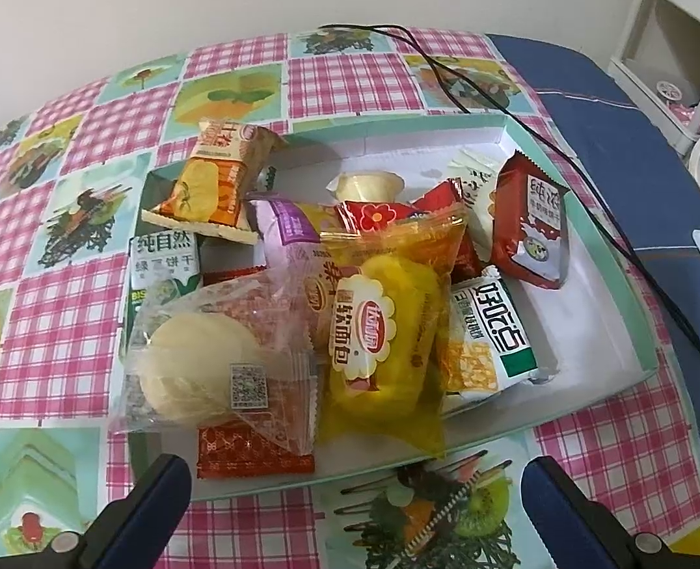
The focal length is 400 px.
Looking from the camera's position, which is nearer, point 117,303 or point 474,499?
point 474,499

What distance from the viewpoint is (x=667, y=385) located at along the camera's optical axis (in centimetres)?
20.0

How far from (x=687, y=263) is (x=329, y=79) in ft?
1.234

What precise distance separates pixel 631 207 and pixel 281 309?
0.309 m

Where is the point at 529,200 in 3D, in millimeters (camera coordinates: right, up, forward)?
(108, 54, 223)

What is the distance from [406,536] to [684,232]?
35.6 cm

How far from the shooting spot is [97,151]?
335mm

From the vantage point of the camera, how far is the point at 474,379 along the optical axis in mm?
180

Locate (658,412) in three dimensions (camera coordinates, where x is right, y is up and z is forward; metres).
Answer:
(0.198, -0.074, 0.190)

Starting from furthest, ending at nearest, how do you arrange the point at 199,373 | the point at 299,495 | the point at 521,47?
the point at 521,47, the point at 299,495, the point at 199,373

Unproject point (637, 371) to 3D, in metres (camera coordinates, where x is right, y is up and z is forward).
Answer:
(0.174, -0.046, 0.192)

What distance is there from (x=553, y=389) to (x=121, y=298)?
28.1 cm

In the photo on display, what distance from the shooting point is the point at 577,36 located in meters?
0.461

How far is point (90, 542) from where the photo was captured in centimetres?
5.6

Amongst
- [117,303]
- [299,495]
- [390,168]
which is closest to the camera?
[299,495]

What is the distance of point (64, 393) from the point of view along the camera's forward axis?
20.8 cm

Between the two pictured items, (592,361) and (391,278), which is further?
(592,361)

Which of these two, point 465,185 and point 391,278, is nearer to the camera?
point 391,278

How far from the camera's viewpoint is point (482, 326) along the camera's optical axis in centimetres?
19.6

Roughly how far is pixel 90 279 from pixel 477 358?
0.880 ft

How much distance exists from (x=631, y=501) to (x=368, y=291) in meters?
0.193

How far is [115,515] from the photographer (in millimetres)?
66

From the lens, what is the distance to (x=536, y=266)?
214 mm
